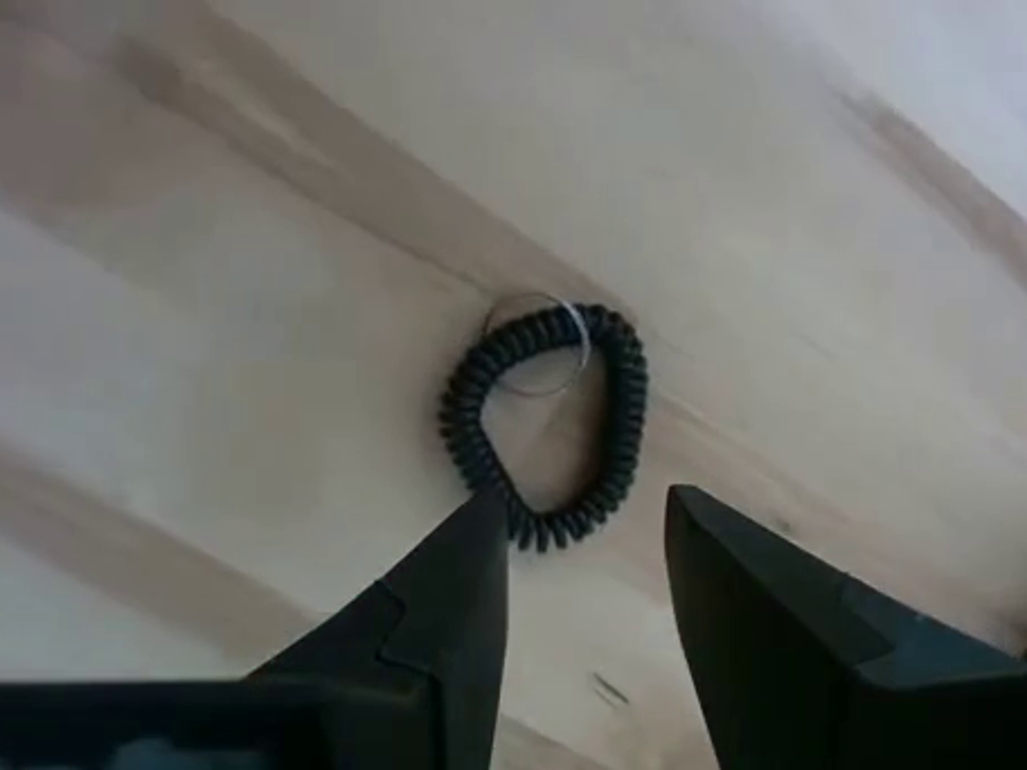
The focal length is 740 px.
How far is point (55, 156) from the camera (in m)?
0.151
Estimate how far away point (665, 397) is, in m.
0.177
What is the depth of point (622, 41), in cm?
16.4
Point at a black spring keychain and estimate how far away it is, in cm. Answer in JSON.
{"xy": [584, 327], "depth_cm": 16.7}
